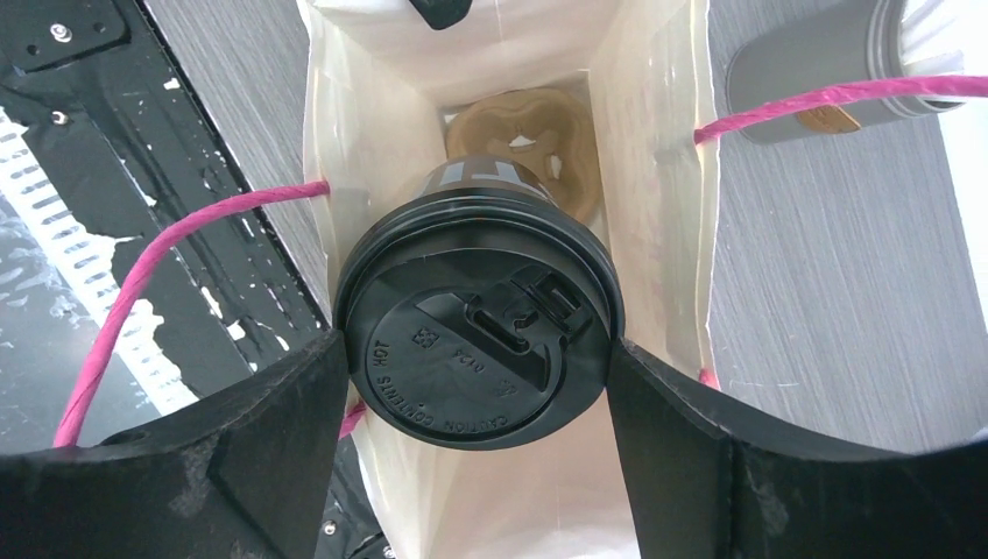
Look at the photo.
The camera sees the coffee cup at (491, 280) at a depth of 12.9 centimetres.
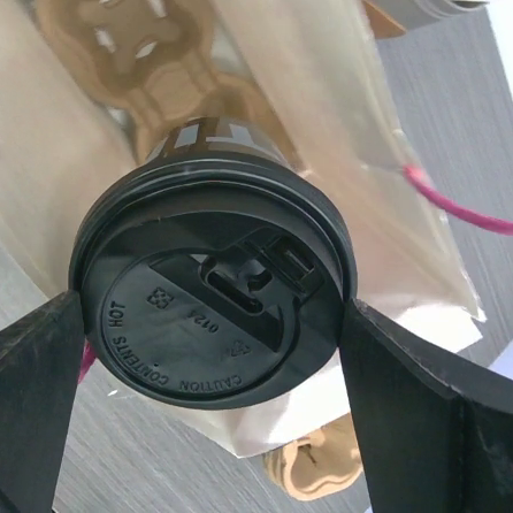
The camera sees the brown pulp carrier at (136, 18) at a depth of 33.2 centimetres.
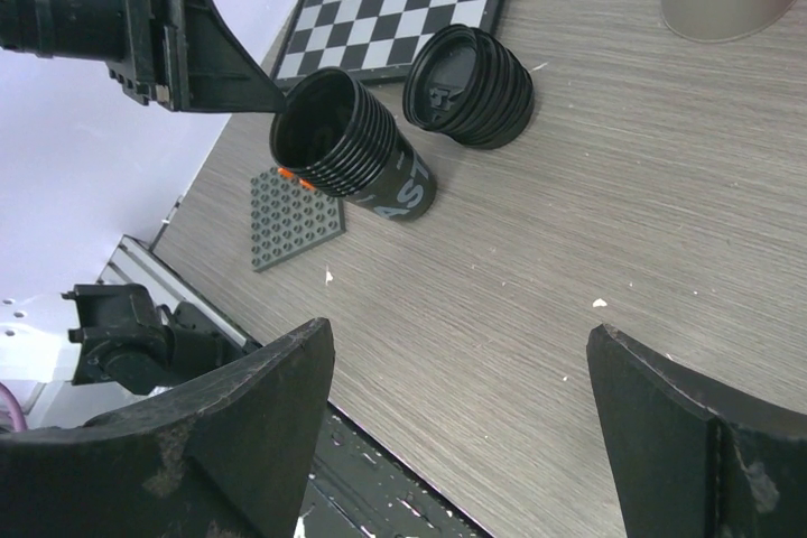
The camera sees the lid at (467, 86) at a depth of 38.8 centimetres.
